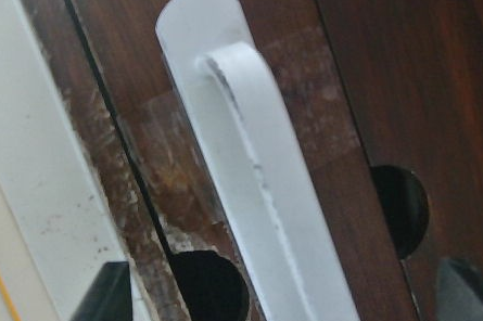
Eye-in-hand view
Input: Should the end effector go left or right so it's aligned with the long white bar handle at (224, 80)?
Output: Left.
Input: Homework: given the wrist camera view, must the robot's hand move up or down to point directly at the long white bar handle?
Output: Up.
Input: What's the depth to the long white bar handle? I need it in centimeters.
Output: 14.2 cm.
